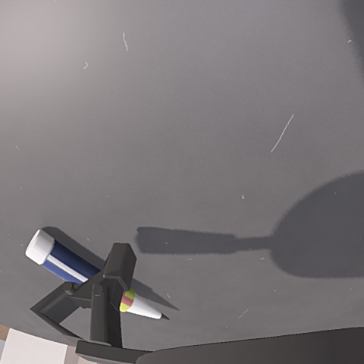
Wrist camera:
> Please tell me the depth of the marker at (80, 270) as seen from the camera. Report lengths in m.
0.133 m
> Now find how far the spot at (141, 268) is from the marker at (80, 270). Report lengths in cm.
3.6 cm
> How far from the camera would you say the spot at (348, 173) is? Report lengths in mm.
92 mm
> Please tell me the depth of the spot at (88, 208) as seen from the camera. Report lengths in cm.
11.8 cm
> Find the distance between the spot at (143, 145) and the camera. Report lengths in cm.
9.4 cm
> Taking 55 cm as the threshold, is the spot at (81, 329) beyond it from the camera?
no
